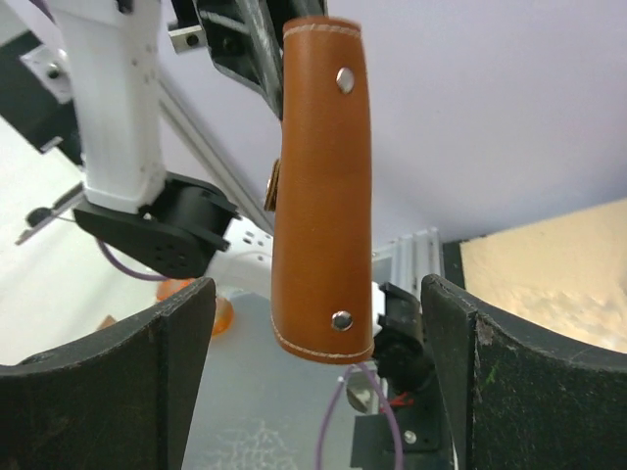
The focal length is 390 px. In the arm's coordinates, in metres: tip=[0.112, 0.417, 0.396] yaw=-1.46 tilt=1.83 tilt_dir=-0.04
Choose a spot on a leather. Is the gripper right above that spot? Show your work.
Leather: at (320, 257)
Where the gripper would land: below the image
Gap right in the image ≈ 0.014 m
Gap up in the image ≈ -0.020 m (as if seen from straight overhead; perspective puts the point's pixel above the landing spot)
Image right, in the arm's axes = (cos(yaw), sin(yaw)) = (cos(-1.46), sin(-1.46)) = (0.111, -0.994)
Image up, in the arm's axes = (-sin(yaw), cos(yaw)) = (0.994, 0.111)
Move = gap right · image right + gap up · image up = 0.014 · (0.111, -0.994) + (-0.020) · (0.994, 0.111) = (-0.018, -0.016) m
New position = tip + move = (0.112, 0.417) + (-0.018, -0.016) = (0.094, 0.401) m
Length of the move = √((-0.018)² + (-0.016)²) = 0.024 m
Lined up (within 0.02 m)? 0.024 ≥ 0.02, so no
